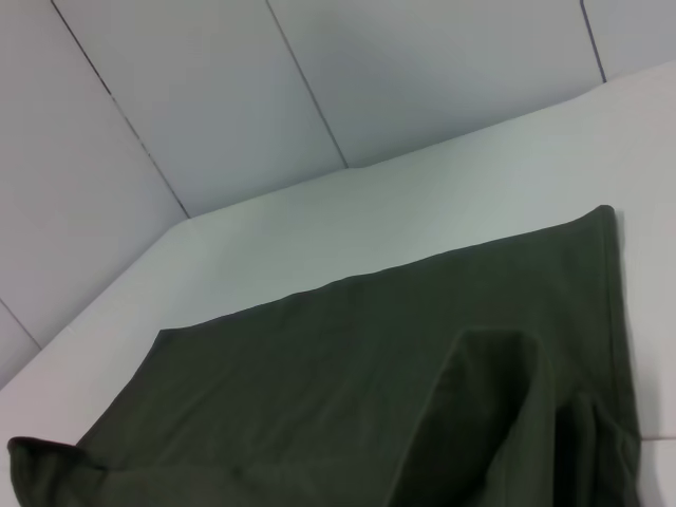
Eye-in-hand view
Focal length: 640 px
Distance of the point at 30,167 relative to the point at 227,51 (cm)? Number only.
35.0
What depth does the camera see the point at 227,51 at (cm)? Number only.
98.1
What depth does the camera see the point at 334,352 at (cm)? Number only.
56.6
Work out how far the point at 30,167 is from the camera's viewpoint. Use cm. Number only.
98.6
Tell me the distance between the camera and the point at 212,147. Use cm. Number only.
109.8
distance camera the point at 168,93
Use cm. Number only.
106.4
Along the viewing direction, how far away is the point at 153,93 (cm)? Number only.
107.4
